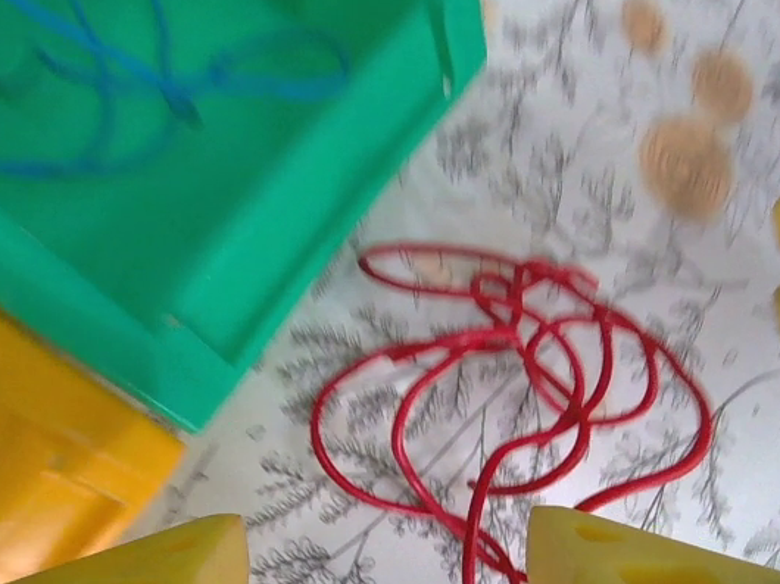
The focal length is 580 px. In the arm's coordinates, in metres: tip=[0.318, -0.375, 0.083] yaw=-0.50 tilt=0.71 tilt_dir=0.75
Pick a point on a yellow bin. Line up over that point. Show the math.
Yellow bin: at (31, 475)
Where the gripper would land: (323, 507)
Error right in the image ≈ -0.056 m
Error up in the image ≈ 0.010 m
Image right, in the arm's axes = (cos(yaw), sin(yaw)) = (cos(-0.50), sin(-0.50)) = (0.878, -0.479)
Image up, in the arm's axes = (-sin(yaw), cos(yaw)) = (0.479, 0.878)
Move = error right · image right + error up · image up = -0.056 · (0.878, -0.479) + 0.010 · (0.479, 0.878) = (-0.044, 0.036) m
Goal = tip + move = (0.318, -0.375) + (-0.044, 0.036) = (0.274, -0.339) m
Length of the move = √((-0.044)² + 0.036²) = 0.057 m
Lined up before moving (within 0.02 m)? 0.057 ≥ 0.02, so no
